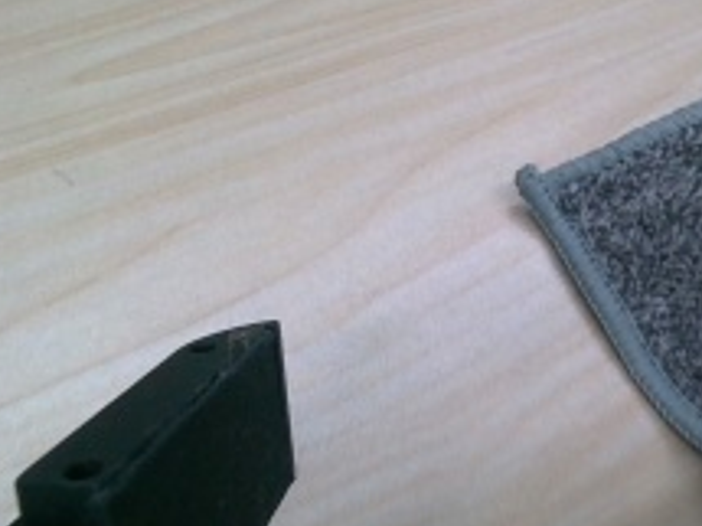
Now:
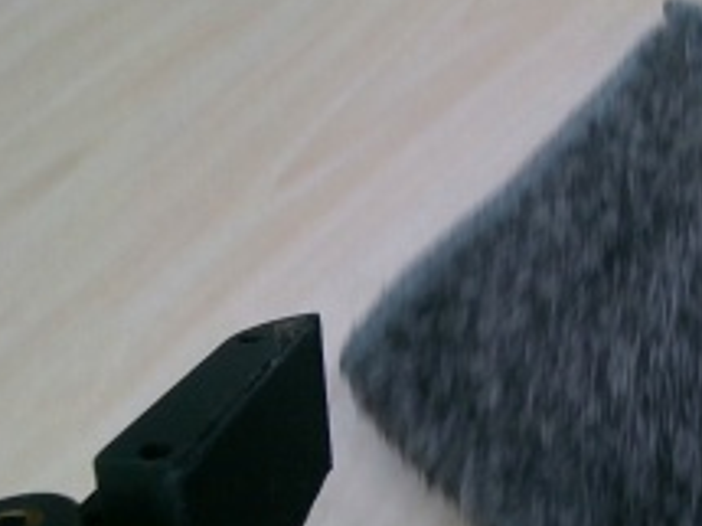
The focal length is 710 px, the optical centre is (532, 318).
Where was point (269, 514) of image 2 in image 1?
on the gripper
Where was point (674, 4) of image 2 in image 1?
out of view
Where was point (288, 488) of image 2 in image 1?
on the gripper
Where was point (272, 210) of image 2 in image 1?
out of view
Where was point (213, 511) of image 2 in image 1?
on the gripper
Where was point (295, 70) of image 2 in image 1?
out of view
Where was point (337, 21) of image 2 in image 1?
out of view
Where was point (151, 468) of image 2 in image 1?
on the gripper
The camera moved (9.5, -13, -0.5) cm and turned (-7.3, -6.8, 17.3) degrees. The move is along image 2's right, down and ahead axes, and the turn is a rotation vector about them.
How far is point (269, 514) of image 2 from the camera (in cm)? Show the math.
Same point in image 1: it moves with the camera, so can't triangulate
Depth ~ 7.9 cm
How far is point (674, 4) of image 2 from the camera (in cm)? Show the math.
Same point in image 1: out of view, so can't triangulate
Depth ~ 20.6 cm
